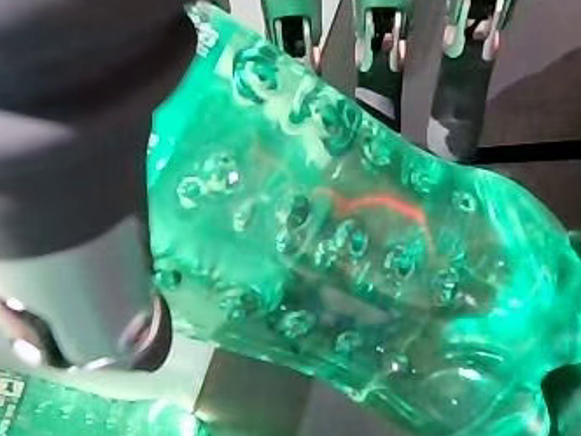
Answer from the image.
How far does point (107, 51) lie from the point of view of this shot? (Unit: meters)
0.051 m

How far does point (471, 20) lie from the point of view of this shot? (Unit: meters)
0.126 m

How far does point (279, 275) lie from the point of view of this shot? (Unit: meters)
0.107 m

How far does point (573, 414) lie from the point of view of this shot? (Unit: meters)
0.138 m

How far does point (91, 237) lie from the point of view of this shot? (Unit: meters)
0.066 m

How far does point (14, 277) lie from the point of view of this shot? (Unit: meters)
0.068 m

